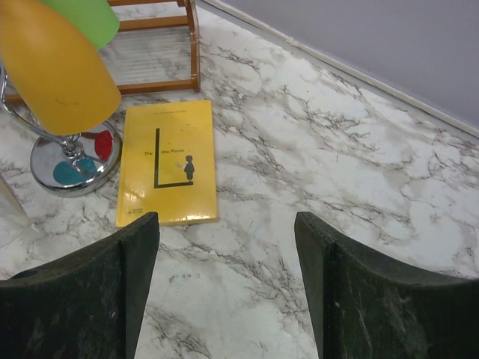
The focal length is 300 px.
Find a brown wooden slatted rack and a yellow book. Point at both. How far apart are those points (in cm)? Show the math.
Brown wooden slatted rack: at (157, 24), depth ≈ 59.7 cm
Yellow book: at (167, 175), depth ≈ 45.4 cm
Offset in the image plane ≈ 31.7 cm
Depth offset = 59.7 − 45.4 = 14.3 cm
Total distance = √(offset in the image plane² + depth offset²) = √(31.7² + 14.3²) = 34.8 cm
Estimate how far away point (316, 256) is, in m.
0.11
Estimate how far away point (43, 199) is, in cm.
45.9
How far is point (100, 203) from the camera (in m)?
0.45
